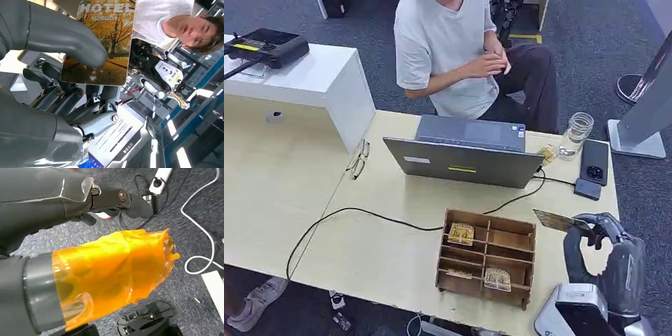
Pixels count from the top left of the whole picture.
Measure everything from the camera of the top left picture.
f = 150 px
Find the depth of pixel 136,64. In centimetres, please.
About 214.4 cm.
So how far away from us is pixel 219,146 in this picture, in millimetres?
About 3098 mm.
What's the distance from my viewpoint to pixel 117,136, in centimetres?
About 592.0 cm.
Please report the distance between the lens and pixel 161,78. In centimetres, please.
About 194.8 cm.
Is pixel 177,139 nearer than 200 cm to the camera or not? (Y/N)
N.
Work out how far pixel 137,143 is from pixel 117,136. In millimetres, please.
About 763 mm.
